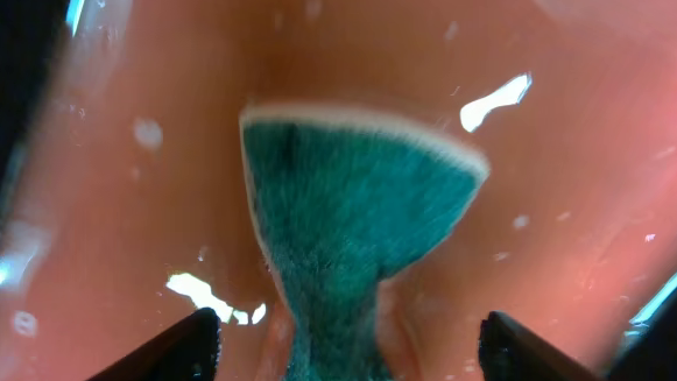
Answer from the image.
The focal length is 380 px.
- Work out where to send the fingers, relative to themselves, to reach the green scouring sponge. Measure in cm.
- Approximately 0.4 centimeters right, 3.4 centimeters up and 1.2 centimeters forward.
